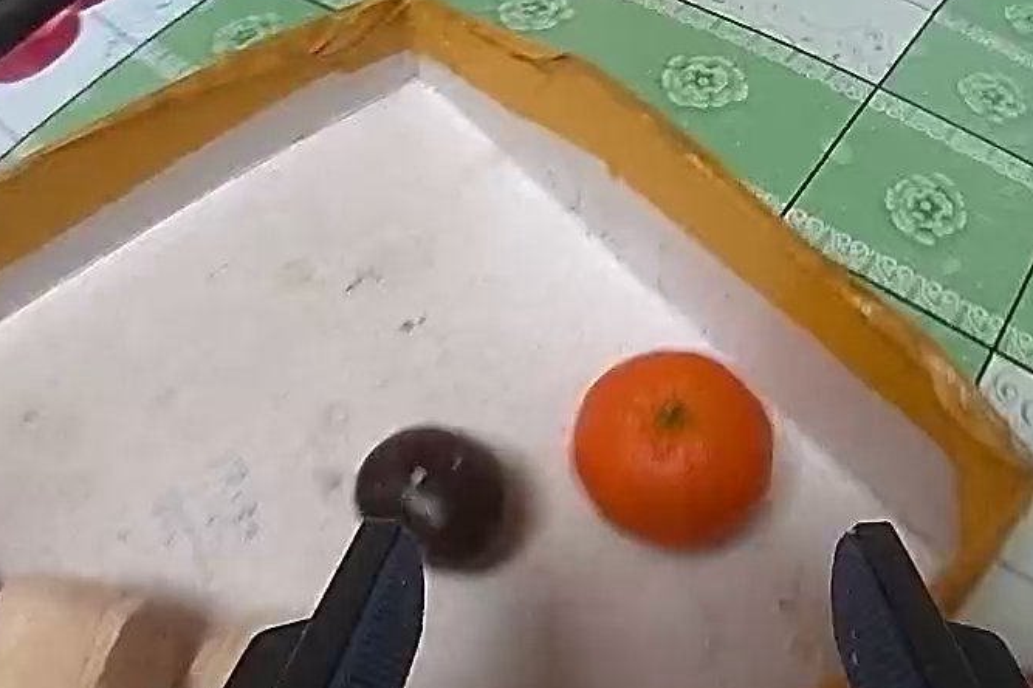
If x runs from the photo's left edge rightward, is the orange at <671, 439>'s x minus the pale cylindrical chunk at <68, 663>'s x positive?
Yes
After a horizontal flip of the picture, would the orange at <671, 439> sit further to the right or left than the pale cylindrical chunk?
Left
